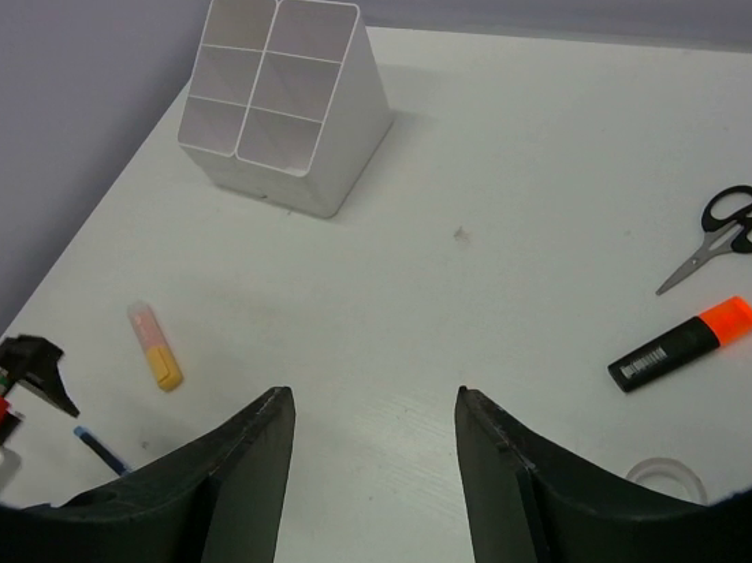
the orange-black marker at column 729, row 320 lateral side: Right
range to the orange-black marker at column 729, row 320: 37.8 cm
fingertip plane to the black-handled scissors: 24.2 cm
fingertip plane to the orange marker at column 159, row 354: 24.5 cm
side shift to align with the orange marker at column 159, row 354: Left 21.3 cm
